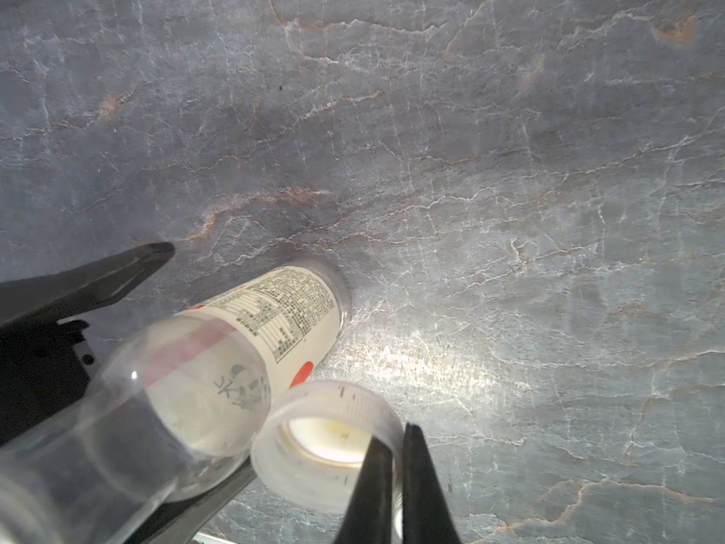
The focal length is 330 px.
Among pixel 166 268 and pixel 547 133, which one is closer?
pixel 547 133

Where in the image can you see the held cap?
[327, 444]

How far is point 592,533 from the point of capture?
0.226 metres

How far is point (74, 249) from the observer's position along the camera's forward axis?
306 millimetres

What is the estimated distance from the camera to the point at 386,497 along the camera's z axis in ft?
0.239

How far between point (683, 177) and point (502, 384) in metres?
0.159

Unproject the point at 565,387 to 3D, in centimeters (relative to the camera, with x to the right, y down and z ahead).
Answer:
(13.6, 7.1, 21.3)

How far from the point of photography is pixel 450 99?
20.0 cm

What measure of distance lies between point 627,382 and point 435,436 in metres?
0.132

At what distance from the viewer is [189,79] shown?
247mm

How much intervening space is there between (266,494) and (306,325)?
0.192m

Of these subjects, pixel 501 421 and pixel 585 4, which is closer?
pixel 585 4

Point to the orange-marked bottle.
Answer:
(203, 382)

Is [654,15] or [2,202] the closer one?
[654,15]

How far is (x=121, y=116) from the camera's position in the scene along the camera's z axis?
269 millimetres

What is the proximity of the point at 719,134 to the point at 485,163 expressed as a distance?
0.416 ft

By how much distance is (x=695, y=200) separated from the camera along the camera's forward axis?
6.83 inches

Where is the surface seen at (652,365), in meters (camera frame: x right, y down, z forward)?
(0.183, 0.055, 0.196)

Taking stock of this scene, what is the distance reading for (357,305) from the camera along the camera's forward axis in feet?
0.798
